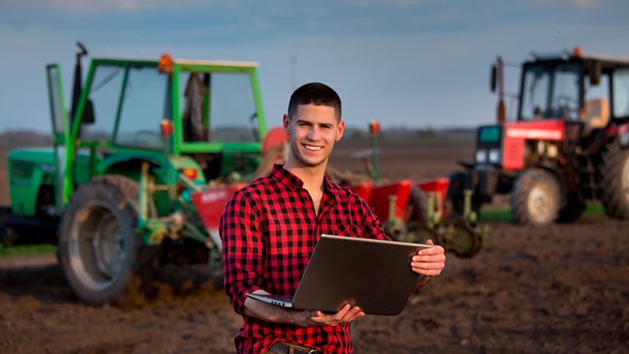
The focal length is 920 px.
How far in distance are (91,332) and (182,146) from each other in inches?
75.4

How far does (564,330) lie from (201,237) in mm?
2901

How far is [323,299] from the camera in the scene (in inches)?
105

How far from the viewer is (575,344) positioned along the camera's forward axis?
6.39 m

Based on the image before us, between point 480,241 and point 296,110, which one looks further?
point 480,241

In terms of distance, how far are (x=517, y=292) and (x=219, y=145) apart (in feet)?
9.90

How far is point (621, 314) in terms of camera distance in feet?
23.5

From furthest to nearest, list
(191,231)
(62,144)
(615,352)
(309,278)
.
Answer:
(62,144)
(191,231)
(615,352)
(309,278)

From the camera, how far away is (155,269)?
7.87 metres

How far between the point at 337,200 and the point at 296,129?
290 mm

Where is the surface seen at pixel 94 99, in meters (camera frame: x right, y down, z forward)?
(-2.08, -0.73, 8.72)

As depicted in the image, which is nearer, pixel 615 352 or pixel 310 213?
pixel 310 213

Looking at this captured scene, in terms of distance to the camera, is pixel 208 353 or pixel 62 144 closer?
pixel 208 353

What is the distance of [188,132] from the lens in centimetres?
836

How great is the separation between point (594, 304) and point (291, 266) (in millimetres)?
5403

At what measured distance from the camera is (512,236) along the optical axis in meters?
12.3

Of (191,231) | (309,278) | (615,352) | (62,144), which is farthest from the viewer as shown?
(62,144)

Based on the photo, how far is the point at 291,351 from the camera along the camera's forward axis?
2834 millimetres

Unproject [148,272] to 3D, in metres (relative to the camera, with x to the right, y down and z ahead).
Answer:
(-1.40, 0.80, 7.78)

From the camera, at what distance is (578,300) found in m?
7.83

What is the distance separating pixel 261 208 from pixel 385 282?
0.46 m

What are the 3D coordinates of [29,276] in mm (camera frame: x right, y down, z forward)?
(-3071, 1070, 9936)

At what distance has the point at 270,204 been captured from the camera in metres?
2.90
